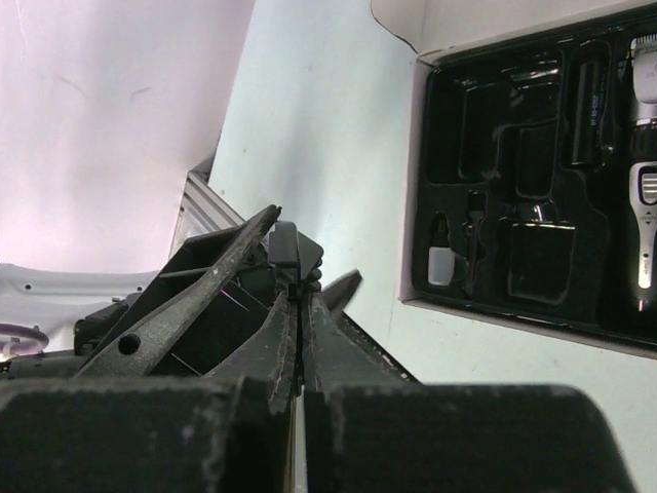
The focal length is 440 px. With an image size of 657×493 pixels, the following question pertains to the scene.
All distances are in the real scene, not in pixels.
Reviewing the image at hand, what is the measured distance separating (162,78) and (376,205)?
43.2 centimetres

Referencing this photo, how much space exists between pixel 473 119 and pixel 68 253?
67.5 cm

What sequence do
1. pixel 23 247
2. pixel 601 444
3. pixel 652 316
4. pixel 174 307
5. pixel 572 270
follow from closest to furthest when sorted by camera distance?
pixel 601 444
pixel 174 307
pixel 652 316
pixel 572 270
pixel 23 247

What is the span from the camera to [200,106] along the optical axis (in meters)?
0.74

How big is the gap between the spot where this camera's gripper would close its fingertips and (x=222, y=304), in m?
0.08

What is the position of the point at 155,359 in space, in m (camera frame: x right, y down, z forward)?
(-0.071, 0.047, 0.177)

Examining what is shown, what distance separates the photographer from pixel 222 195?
2.355 ft

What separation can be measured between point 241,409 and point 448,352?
41.7 cm

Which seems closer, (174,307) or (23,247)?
(174,307)

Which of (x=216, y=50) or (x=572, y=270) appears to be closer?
(x=572, y=270)

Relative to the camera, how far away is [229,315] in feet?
0.71

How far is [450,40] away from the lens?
353mm

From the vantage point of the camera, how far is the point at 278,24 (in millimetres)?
602

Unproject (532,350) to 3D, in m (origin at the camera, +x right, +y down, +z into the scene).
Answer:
(0.166, 0.085, 0.369)

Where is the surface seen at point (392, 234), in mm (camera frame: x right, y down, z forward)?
(66, -12, 469)

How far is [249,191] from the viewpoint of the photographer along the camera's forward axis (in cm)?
65.7

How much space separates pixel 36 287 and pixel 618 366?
1.684ft

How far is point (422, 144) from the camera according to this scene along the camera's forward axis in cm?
38.0

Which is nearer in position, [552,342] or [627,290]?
[627,290]

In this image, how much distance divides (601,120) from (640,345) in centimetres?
14.1

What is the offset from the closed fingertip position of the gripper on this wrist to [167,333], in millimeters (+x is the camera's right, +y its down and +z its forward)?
(-56, 17, 26)

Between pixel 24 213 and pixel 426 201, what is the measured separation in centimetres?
61.6

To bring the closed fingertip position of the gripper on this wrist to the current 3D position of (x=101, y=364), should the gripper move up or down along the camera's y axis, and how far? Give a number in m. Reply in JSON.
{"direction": "down", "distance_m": 0.030}

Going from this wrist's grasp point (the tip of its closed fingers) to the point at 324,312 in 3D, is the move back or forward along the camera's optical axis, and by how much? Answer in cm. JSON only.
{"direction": "back", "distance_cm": 3.2}

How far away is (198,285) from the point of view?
0.568 ft

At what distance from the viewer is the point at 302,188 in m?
0.57

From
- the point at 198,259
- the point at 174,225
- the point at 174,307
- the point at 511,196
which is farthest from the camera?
the point at 174,225
